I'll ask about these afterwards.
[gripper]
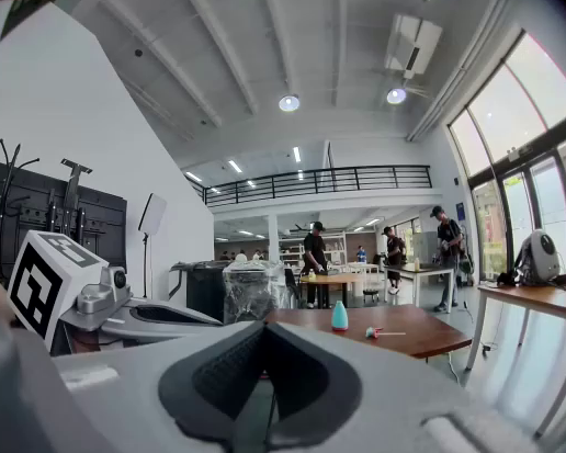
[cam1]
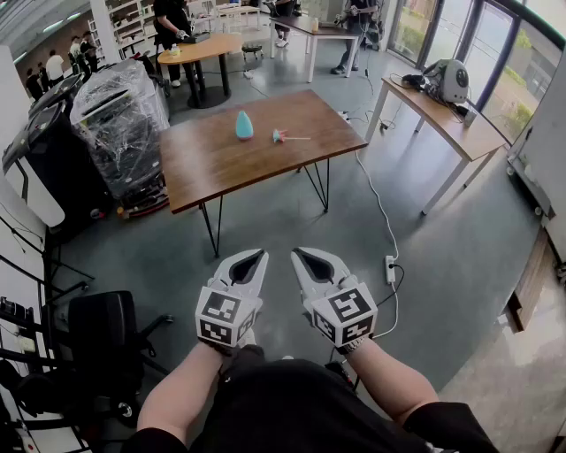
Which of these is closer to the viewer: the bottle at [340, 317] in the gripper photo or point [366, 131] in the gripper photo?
The bottle at [340, 317] in the gripper photo

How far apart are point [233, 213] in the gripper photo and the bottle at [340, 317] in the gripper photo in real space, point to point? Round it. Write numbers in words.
Four hundred sixty centimetres

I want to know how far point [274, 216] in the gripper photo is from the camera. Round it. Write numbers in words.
Four hundred seventy-three centimetres

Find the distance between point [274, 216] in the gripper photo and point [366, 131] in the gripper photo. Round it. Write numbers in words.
Three hundred ninety-eight centimetres

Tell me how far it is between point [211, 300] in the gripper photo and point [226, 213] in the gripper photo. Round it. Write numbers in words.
Three hundred seventy-one centimetres

